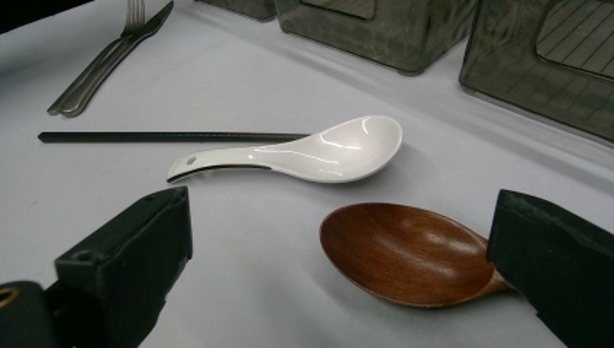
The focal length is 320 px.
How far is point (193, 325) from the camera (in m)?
0.13
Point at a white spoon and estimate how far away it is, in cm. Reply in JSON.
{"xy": [339, 155], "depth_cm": 16.2}
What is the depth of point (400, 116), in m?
0.19
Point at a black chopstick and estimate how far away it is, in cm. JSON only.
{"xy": [49, 137], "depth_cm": 23.3}
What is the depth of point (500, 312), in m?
0.11
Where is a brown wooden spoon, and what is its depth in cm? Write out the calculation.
Location: (407, 254)
Endpoints: (407, 305), (422, 210)
Size in pixels = sqrt((422 - 407)**2 + (305 - 210)**2) = 96 px
Real size ~ 3.8 cm
Depth = focal length * real size / size in pixels = 320 * 3.8 / 96 = 12.7 cm
